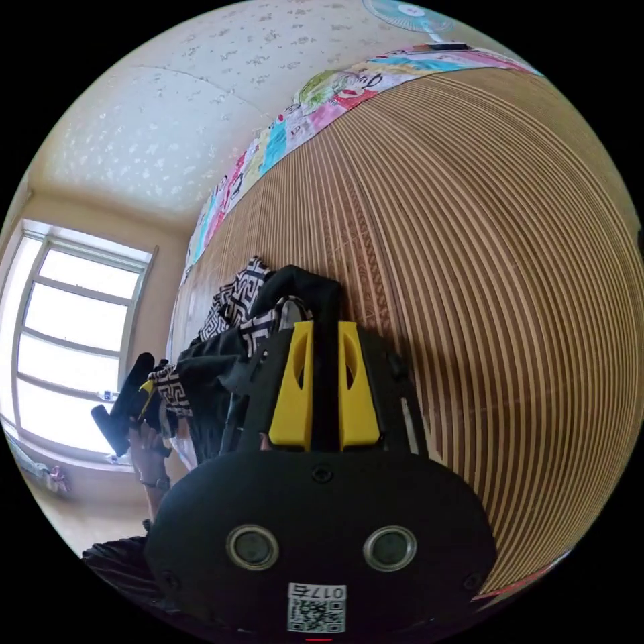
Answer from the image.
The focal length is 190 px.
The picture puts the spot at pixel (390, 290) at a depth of 14 cm.
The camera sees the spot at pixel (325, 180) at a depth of 22 cm.
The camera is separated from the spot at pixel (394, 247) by 14 cm.
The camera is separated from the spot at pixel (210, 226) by 69 cm.
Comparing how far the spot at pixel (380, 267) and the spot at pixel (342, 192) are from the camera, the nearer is the spot at pixel (380, 267).
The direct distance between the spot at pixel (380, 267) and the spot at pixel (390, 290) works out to 2 cm.
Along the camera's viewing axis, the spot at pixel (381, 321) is 14 cm out.
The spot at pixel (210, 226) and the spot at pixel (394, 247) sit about 88 cm from each other.
